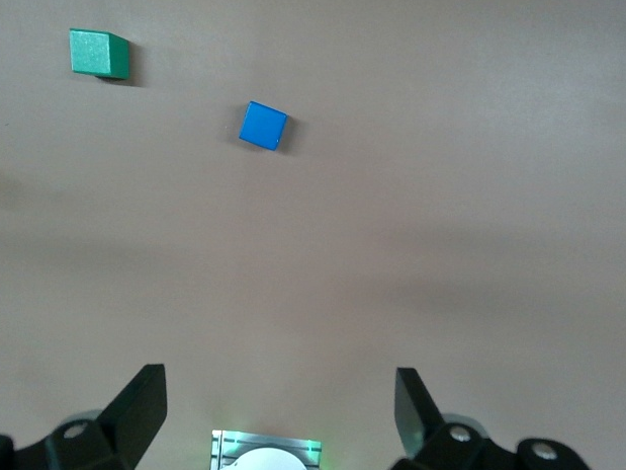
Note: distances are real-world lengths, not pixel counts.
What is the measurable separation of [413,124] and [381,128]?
0.144 ft

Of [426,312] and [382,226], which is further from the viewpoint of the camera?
[426,312]

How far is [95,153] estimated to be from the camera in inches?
21.88

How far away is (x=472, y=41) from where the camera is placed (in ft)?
1.69

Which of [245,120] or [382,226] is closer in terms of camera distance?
[245,120]

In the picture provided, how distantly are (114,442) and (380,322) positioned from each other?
55.2cm

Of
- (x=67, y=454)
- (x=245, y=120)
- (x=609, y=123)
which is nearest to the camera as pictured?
(x=67, y=454)

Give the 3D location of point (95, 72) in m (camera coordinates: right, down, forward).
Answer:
(-0.270, -0.202, 0.479)

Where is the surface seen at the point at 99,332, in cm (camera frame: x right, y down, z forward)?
(-35.1, 16.1, 63.7)

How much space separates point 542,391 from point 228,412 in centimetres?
54.6

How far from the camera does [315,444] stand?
2.304 ft

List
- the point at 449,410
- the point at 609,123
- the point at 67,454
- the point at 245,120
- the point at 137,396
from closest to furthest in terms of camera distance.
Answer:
the point at 67,454, the point at 137,396, the point at 245,120, the point at 609,123, the point at 449,410

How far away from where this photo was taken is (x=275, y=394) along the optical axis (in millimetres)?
672

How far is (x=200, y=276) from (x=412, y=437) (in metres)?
0.53

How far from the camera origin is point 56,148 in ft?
1.81

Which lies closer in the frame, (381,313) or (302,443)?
(381,313)

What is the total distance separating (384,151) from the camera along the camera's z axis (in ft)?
1.82

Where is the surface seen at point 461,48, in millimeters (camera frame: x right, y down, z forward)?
(198, -249, 518)

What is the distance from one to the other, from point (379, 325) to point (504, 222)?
0.25 metres

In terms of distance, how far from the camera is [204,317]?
63.0cm

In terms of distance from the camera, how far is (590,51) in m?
0.52

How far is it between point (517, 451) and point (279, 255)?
20.13 inches

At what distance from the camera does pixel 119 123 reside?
54.4cm
